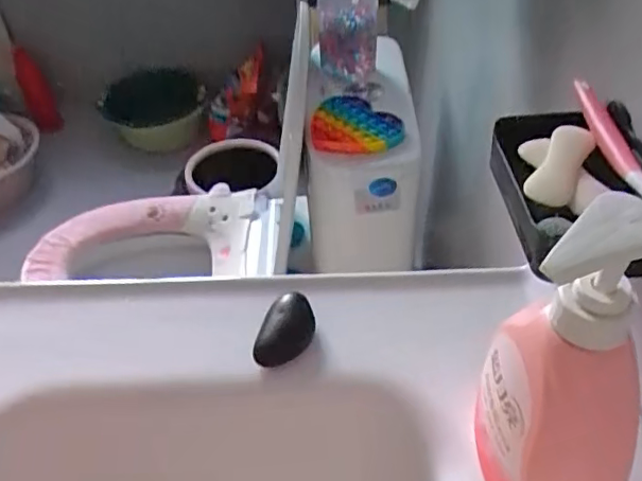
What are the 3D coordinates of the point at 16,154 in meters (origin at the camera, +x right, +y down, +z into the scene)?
(-1.112, -0.317, 2.225)

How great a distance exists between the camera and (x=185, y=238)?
50.52 inches

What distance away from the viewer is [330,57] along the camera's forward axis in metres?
0.930

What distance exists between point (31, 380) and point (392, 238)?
0.539 metres

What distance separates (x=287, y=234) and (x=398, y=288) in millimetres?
762

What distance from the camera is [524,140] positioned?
396 millimetres

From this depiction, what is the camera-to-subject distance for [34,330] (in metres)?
0.463

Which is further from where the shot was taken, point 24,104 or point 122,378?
point 24,104

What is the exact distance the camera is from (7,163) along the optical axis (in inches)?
84.72

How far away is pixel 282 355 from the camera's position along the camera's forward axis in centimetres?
43.0

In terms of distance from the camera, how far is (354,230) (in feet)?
2.767

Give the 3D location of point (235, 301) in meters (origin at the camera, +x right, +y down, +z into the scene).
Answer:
(-0.066, 0.047, 0.460)

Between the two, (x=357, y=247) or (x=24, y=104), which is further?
(x=24, y=104)

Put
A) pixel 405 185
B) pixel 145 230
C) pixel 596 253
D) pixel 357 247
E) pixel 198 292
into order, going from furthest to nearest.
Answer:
1. pixel 145 230
2. pixel 357 247
3. pixel 405 185
4. pixel 198 292
5. pixel 596 253

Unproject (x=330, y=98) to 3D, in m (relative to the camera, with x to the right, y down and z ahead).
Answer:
(0.014, -0.205, 0.848)

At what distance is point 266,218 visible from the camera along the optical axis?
4.091ft

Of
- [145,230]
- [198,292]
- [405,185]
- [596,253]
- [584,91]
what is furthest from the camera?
[145,230]

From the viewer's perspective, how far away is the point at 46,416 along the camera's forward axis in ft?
1.355

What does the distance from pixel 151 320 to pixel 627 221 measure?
35.3 centimetres

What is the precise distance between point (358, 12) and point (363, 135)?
0.185 m

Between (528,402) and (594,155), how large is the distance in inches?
6.87

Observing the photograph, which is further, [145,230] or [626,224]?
[145,230]

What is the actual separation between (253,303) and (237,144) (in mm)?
1427
